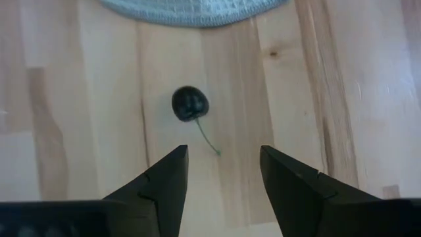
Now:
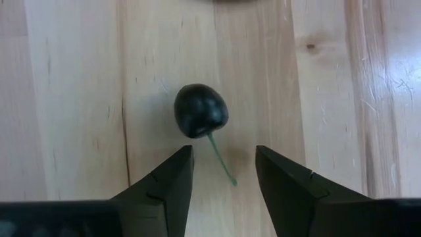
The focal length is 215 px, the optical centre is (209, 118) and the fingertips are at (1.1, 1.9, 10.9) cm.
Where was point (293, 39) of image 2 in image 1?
[260, 50]
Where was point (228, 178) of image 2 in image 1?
[214, 151]
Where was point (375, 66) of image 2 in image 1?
[326, 63]
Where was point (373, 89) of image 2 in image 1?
[326, 81]
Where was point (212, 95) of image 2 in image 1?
[197, 93]
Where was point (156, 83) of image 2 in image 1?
[163, 88]
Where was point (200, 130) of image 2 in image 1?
[188, 114]
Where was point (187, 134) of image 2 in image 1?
[180, 118]
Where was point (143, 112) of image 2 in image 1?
[155, 108]
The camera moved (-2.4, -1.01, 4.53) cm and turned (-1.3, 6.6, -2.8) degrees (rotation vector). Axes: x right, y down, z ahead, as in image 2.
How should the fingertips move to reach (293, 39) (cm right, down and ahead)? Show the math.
Same point in image 1: (260, 50)
Lens distortion: small
With the camera's turn undone = (260, 50) rotated by (1.3, -6.6, 2.8) degrees = (238, 48)
Parallax in x = 238 - 293 = -55 px
Pixels from centre = 238 - 209 = 29 px
Depth = (focal length × move right - pixels from centre × move ahead) / parallax = (215 × (-2.4) - 29 × 4.53) / (-55) = (-516 - 131.37) / (-55) = -647.37 / (-55) = 11.8 cm
Right of the camera = (x - centre x) × depth / focal length = (293 - 209) × 11.8 / 215 = 4.6 cm
Down from the camera = (y - centre y) × depth / focal length = (39 - 118) × 11.8 / 215 = -4.3 cm
Offset = (right, down, depth) - fingertips = (4.6, -4.3, 11.8) - (1.1, 1.9, 10.9) = (3.5, -6.2, 0.9) cm
Is that point where the fingertips would close? no
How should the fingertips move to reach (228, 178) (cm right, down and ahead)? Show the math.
Same point in image 1: (214, 151)
Lens distortion: small
With the camera's turn undone = (214, 151) rotated by (1.3, -6.6, 2.8) degrees = (188, 146)
Parallax in x = 188 - 228 = -40 px
Pixels from centre = 188 - 209 = -21 px
Depth = (focal length × move right - pixels from centre × move ahead) / parallax = (215 × (-2.4) - (-21) × 4.53) / (-40) = (-516 - (-95.13)) / (-40) = -420.87 / (-40) = 10.5 cm
Right of the camera = (x - centre x) × depth / focal length = (228 - 209) × 10.5 / 215 = 0.9 cm
Down from the camera = (y - centre y) × depth / focal length = (178 - 118) × 10.5 / 215 = 2.9 cm
Offset = (right, down, depth) - fingertips = (0.9, 2.9, 10.5) - (1.1, 1.9, 10.9) = (-0.2, 1.0, -0.4) cm
Is that point where the fingertips would close? yes
